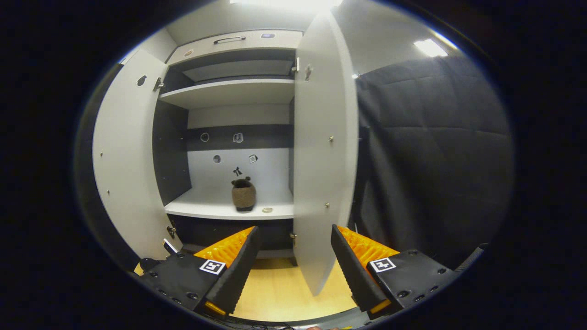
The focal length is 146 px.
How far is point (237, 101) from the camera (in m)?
0.523
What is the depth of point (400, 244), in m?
0.623
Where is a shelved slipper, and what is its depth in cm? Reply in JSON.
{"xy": [243, 194], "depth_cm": 40.8}
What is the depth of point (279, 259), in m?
0.523
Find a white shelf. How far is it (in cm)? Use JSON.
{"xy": [206, 209], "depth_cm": 39.8}
